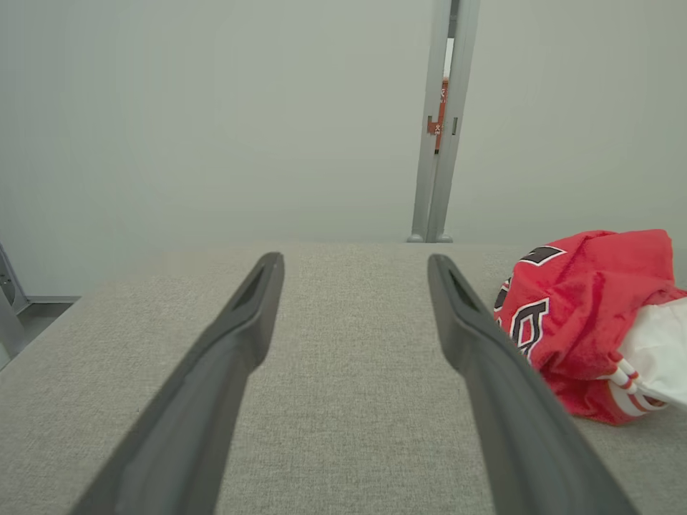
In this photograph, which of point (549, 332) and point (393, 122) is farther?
point (393, 122)

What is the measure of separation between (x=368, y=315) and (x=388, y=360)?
0.057m

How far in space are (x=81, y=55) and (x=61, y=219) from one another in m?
0.355

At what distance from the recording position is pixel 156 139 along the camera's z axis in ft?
2.271

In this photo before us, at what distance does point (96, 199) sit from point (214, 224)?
0.253 metres

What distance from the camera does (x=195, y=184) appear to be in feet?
2.424

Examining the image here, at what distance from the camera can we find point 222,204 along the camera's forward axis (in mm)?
763

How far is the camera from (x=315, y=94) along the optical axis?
26.18 inches

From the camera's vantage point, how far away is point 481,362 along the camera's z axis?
0.074 meters

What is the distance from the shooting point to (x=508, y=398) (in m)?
0.065

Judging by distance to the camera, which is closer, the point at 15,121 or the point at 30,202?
the point at 15,121

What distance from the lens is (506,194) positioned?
77.1 cm

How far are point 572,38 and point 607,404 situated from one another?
27.19 inches

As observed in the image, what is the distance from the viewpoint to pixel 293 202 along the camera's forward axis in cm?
76.8

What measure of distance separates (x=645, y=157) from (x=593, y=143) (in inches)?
5.22

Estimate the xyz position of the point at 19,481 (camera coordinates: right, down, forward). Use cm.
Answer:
(-19.9, 13.8, 20.6)

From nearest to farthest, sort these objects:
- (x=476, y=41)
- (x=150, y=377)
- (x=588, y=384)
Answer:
(x=588, y=384)
(x=150, y=377)
(x=476, y=41)

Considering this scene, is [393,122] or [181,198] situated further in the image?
[181,198]

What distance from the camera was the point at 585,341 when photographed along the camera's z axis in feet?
0.747

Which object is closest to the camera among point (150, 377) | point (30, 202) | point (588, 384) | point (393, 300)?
point (588, 384)

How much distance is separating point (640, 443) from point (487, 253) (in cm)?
26.7

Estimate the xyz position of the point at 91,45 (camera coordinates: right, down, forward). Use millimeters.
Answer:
(-459, -387, 607)

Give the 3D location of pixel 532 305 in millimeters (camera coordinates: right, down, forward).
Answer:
(141, 36, 262)
